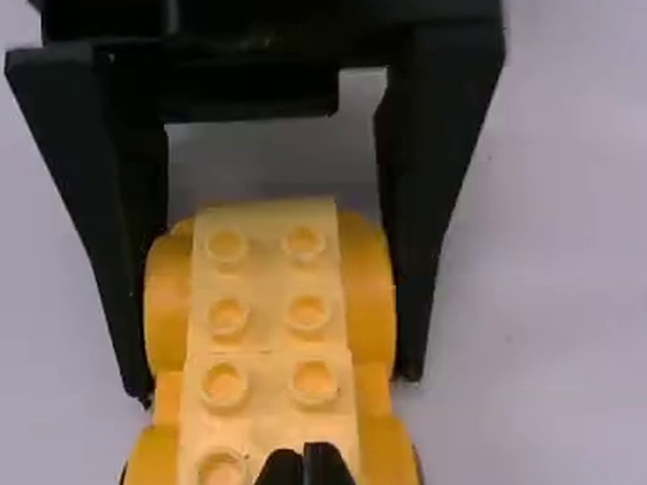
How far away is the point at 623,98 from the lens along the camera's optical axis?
22.8 cm

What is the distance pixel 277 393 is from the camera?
125 millimetres

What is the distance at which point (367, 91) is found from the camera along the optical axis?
0.228 metres

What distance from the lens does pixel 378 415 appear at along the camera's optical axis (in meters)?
0.135

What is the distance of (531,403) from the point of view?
16.8cm

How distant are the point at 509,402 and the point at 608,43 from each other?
146 mm

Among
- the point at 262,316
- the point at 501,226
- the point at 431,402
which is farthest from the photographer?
the point at 501,226

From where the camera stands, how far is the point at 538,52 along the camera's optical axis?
24.0 centimetres

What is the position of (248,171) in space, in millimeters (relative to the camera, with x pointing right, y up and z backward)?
(-23, 22, -208)

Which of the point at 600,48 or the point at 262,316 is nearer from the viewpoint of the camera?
the point at 262,316

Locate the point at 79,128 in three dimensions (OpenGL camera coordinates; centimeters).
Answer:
(-4.9, 2.3, -13.2)

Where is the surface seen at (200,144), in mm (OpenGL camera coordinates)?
(-40, 31, -214)

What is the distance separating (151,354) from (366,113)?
0.116m

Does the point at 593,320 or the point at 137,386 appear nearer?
the point at 137,386

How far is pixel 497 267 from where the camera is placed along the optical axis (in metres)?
0.190

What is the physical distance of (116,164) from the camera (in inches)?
5.35

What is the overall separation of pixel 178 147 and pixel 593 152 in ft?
0.432

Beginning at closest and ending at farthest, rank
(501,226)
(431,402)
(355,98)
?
(431,402), (501,226), (355,98)

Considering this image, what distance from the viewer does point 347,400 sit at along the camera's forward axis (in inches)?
4.93

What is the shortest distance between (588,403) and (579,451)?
0.013 m

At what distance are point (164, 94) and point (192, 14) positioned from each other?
1.72 inches

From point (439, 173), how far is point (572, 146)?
0.315 feet

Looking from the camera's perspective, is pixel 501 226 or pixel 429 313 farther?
pixel 501 226
